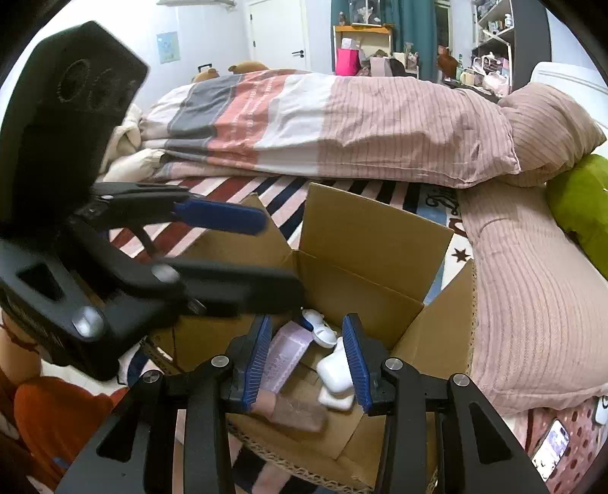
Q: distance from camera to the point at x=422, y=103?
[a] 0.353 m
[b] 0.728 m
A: [a] 0.353 m
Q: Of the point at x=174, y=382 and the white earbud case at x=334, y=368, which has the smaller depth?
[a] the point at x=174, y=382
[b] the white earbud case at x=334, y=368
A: [a] the point at x=174, y=382
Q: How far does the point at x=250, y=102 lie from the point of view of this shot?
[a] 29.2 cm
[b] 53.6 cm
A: [b] 53.6 cm
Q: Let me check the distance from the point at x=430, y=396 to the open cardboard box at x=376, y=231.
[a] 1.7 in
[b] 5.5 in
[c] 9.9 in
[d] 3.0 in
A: [b] 5.5 in
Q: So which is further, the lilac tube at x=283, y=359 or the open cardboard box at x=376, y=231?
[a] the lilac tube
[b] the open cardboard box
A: [a] the lilac tube
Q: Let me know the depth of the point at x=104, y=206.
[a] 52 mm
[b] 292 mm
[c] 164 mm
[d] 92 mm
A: [d] 92 mm
